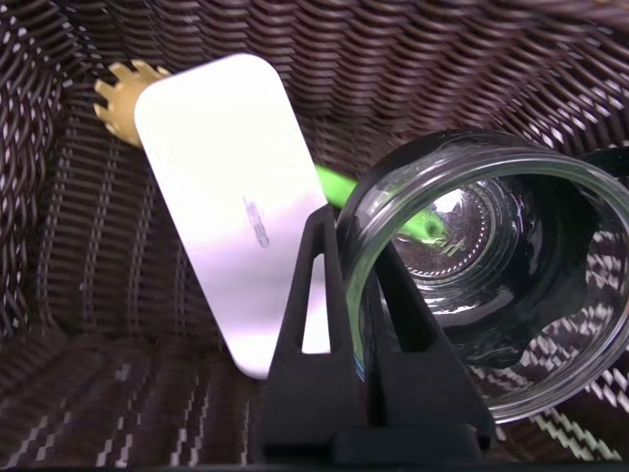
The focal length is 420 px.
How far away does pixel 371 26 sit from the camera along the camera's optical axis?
0.544ft

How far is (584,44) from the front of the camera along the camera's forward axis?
0.158 meters

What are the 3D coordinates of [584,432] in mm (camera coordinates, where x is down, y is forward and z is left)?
(79, 169, -109)

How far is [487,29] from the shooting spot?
15.9 centimetres

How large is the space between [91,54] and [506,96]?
19.5cm

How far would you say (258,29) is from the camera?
0.176m

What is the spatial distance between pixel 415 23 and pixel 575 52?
6.3 cm

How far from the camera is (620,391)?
16.3 cm

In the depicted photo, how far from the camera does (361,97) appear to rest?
0.208 metres

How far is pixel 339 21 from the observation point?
0.166 m

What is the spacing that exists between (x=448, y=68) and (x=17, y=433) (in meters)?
0.209

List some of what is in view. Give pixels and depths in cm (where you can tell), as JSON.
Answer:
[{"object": "yellow pasta spoon", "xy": [118, 102], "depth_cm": 18.8}, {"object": "white case", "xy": [226, 203], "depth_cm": 16.9}, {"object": "glass cup", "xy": [501, 275]}]

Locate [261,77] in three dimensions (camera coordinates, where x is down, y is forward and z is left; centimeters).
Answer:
(-6.7, 17.8, 2.2)

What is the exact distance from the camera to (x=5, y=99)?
0.176 meters

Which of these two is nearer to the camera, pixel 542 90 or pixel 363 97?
pixel 542 90

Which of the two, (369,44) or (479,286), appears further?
(369,44)

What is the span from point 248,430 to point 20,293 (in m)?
0.122
